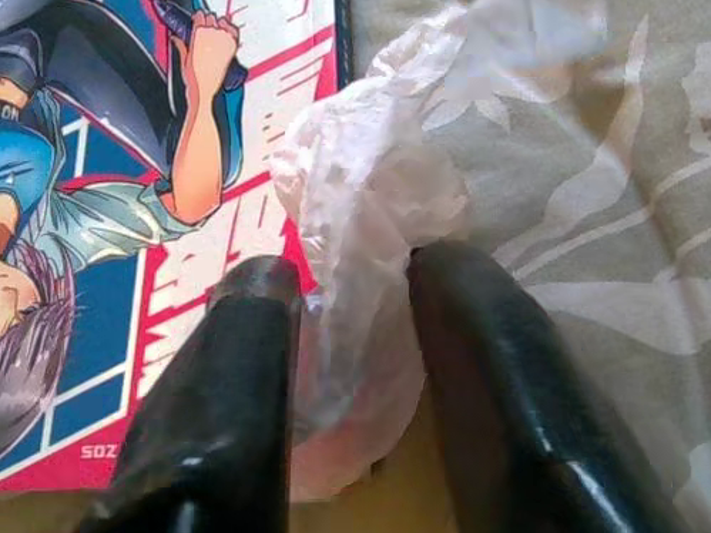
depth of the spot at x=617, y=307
approx. 12.2 cm
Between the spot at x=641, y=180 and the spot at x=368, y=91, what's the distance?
approx. 6.6 cm
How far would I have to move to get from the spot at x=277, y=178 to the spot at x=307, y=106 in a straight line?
approx. 2.0 cm
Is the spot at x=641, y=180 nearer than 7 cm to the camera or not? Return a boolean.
false
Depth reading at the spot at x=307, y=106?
approx. 13.8 cm
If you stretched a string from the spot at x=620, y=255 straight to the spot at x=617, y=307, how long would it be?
approx. 1.2 cm
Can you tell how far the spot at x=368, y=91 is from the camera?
approx. 13.5 cm
